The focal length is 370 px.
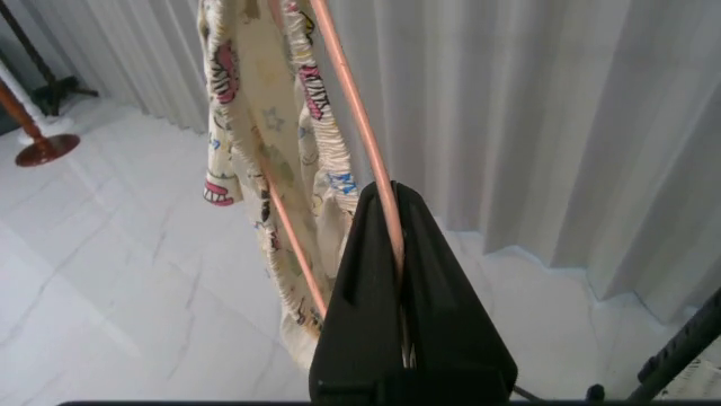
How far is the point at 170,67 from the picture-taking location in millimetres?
2115

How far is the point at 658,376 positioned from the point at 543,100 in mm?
739

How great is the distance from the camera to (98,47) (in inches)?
102.12

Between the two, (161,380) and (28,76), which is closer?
(161,380)

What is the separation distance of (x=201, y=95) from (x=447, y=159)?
1493 mm

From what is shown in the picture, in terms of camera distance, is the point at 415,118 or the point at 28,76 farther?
the point at 28,76

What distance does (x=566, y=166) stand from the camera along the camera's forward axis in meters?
1.114

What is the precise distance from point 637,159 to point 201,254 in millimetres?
1658

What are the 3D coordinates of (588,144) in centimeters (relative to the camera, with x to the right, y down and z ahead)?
(64.8, -16.3, 101.9)

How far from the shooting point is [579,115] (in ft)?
3.299

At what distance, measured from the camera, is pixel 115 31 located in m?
2.264

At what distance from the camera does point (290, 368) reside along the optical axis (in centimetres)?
121.2

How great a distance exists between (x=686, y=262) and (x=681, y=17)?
2.194 feet

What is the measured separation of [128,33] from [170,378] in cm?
203.1

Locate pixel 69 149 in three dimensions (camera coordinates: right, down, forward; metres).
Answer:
(-2.041, -0.376, 2.531)

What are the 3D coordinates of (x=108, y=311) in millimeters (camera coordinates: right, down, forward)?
(-1016, 442, 1460)

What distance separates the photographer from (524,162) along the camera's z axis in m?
1.201

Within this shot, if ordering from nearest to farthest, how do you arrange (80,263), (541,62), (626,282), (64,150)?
(541,62) < (626,282) < (80,263) < (64,150)

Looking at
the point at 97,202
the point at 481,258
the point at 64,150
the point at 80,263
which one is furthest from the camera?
the point at 64,150

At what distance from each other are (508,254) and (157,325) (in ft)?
4.591

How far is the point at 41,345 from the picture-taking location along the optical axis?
1377mm

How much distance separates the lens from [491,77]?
1097 millimetres

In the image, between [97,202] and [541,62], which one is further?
[97,202]
